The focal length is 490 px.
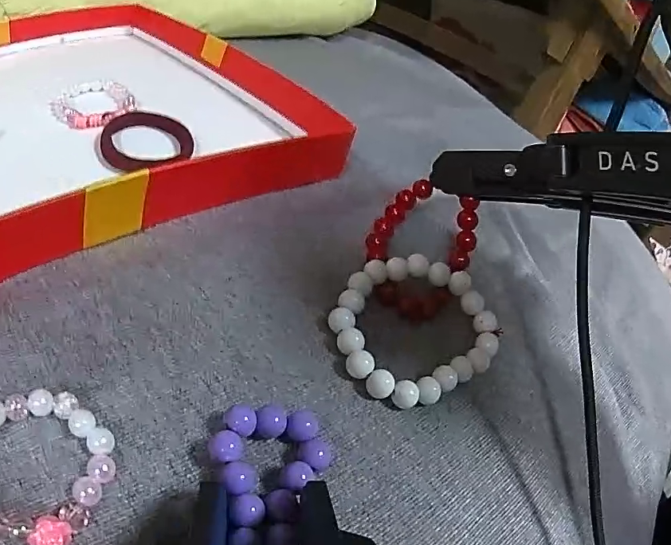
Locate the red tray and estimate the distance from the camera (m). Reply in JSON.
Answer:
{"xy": [114, 206], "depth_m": 0.168}

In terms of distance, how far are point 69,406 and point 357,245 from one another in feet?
0.465

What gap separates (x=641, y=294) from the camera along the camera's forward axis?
13.35 inches

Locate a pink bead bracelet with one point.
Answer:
(34, 474)

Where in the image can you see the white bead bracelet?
(411, 334)

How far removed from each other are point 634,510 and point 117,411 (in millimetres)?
232

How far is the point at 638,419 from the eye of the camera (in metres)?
0.228

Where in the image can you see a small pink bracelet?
[92, 105]

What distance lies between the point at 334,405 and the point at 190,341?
2.03 inches

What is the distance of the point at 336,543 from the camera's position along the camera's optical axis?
0.282 ft

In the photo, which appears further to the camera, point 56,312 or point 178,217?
point 178,217

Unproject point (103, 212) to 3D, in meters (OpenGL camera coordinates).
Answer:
(-0.083, 0.025, -0.165)

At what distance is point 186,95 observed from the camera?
284 millimetres

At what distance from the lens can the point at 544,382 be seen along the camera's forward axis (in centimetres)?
20.3

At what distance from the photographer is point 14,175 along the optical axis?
0.187 m

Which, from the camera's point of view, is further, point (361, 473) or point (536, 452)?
point (536, 452)

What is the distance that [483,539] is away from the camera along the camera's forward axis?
0.455 ft

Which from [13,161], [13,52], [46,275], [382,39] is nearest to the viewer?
[46,275]

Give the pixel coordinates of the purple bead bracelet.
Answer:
(269, 461)

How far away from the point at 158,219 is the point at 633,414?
0.259 metres

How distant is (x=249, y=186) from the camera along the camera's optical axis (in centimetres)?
21.7

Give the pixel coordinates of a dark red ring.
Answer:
(146,142)

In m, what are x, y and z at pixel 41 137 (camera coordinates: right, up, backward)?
(-0.145, 0.077, -0.213)
